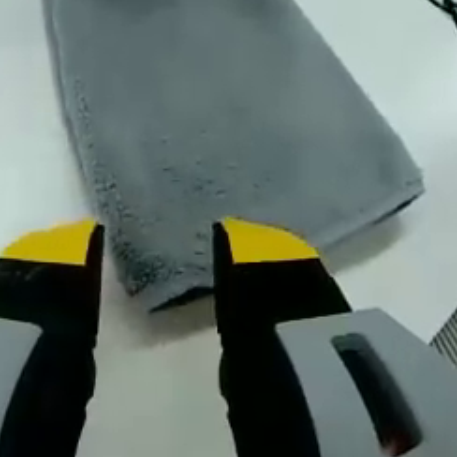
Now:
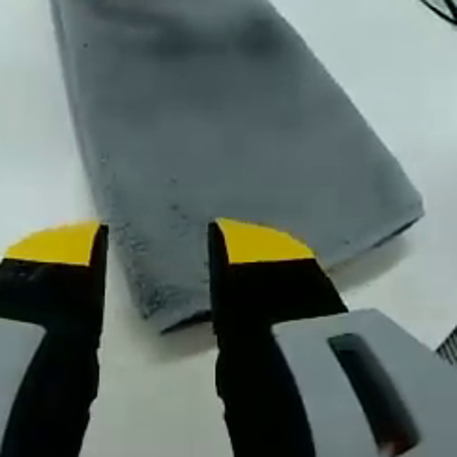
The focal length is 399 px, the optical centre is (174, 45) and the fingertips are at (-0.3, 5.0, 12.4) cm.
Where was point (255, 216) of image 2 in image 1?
[253, 193]
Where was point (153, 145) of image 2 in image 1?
[141, 101]
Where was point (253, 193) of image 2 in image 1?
[247, 157]
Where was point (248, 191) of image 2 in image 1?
[241, 155]
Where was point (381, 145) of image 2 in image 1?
[379, 114]
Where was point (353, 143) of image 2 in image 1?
[348, 110]
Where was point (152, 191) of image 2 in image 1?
[141, 152]
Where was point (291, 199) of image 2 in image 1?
[286, 166]
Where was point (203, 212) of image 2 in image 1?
[195, 176]
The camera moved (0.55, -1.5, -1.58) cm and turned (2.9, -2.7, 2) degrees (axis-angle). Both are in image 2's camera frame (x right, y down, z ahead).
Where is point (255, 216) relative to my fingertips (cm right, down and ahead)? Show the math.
Match in image 1: (253, 193)
Lens distortion: too large to triangulate
Depth by eye ≈ 17.1 cm
Right of the camera ≈ 3.8 cm
Down from the camera ≈ 8.0 cm
From the fingertips = (right, down, depth) - fingertips = (3.8, 8.0, 17.1) - (-0.3, 5.0, 12.4) = (4.1, 3.0, 4.7) cm
Is that point where the fingertips would close? no
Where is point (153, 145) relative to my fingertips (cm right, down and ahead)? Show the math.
Match in image 1: (141, 101)
Lens distortion: too large to triangulate
Depth by eye ≈ 19.6 cm
Right of the camera = (x - centre x) · depth / focal length = (153 - 174) · 19.6 / 399 = -1.0 cm
Down from the camera = (y - centre y) · depth / focal length = (145 - 45) · 19.6 / 399 = 4.9 cm
From the fingertips = (right, down, depth) - fingertips = (-1.0, 4.9, 19.6) - (-0.3, 5.0, 12.4) = (-0.7, -0.1, 7.2) cm
Is that point where the fingertips would close? no
